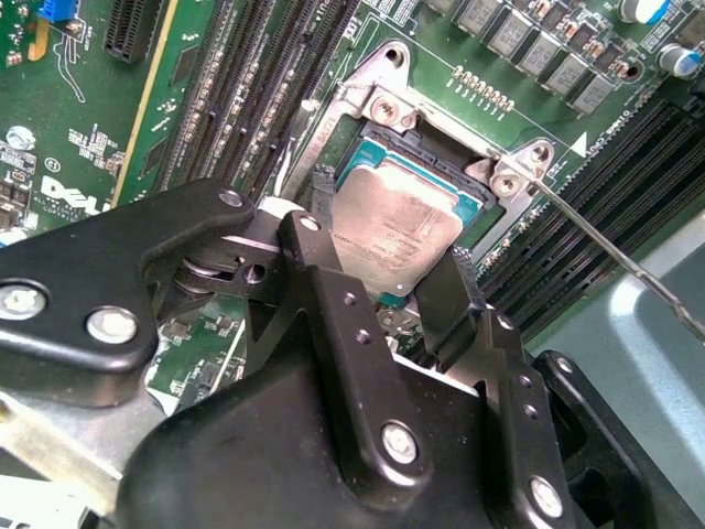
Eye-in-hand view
### Report the depth value at the cpu at (402, 215). Use centimetres. Round it.
14 cm

### Can you estimate how far the spot at pixel (614, 279) is from the black motherboard socket at (332, 182)? Use centimetres. Round it.
12 cm

### From the camera, how far is the black motherboard socket at (332, 182)? Use centimetres. Round it.
14 cm

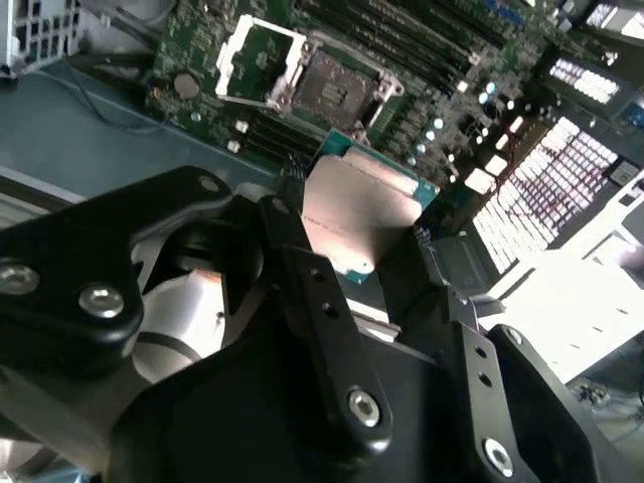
### Report the depth value at the cpu at (357, 206). Use centimetres. Round it.
14 cm

### Can you estimate how far the spot at pixel (626, 116) is from the cpu at (357, 206)? Use centimetres. Round it.
21 cm

### From the camera, how far is the spot at pixel (626, 116)? Use centimetres. Round it.
24 cm

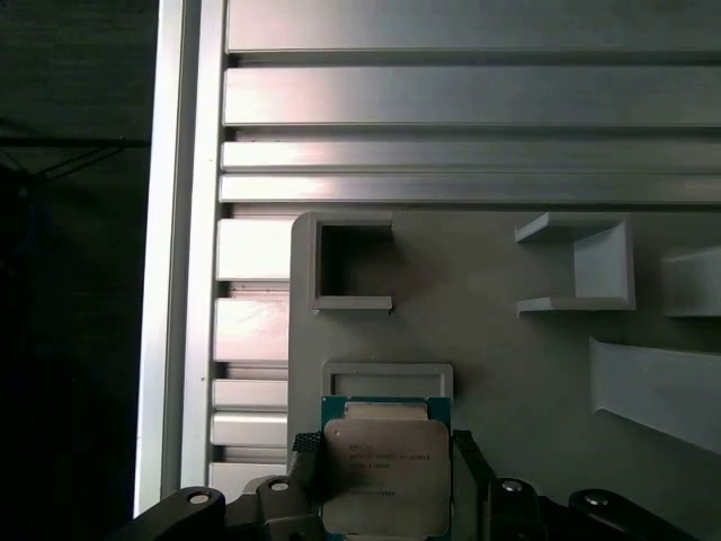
### Report the depth value at the cpu at (386, 478). Use centimetres. Round it.
14 cm

### Can you estimate how far the shallow rectangular holder at (386, 379) is from the cpu at (386, 478)? Use centimetres. Round it.
6 cm

### From the camera, how far is the grey fixture plate at (473, 338)? Use centimetres. Round it.
21 cm

